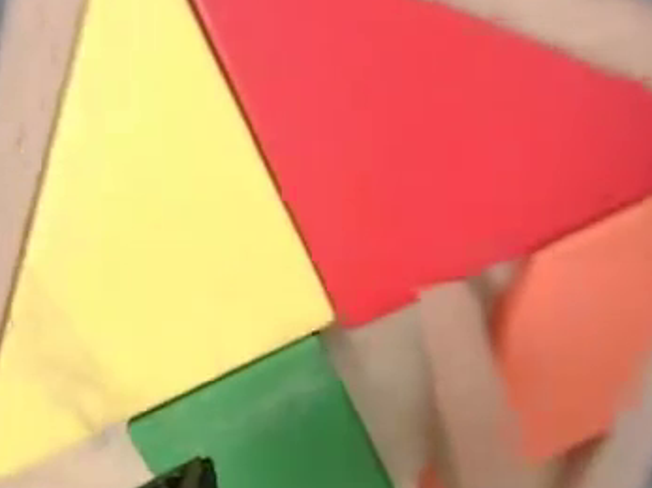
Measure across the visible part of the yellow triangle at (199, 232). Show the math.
Physical size ~ 4.2 cm
Endpoints: (39, 192), (309, 260)
Size in pixels = sqrt((309 - 39)**2 + (260 - 192)**2) = 278 px
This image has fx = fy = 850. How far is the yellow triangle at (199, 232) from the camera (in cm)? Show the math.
Depth = focal length * physical size / size in pixels = 850 * 4.2 / 278 = 12.8 cm
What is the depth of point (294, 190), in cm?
12.9
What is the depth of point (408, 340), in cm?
14.5
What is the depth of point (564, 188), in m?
0.130
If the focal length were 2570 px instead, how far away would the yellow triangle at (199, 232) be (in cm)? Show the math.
Depth = focal length * physical size / size in pixels = 2570 * 4.2 / 278 = 38.8 cm
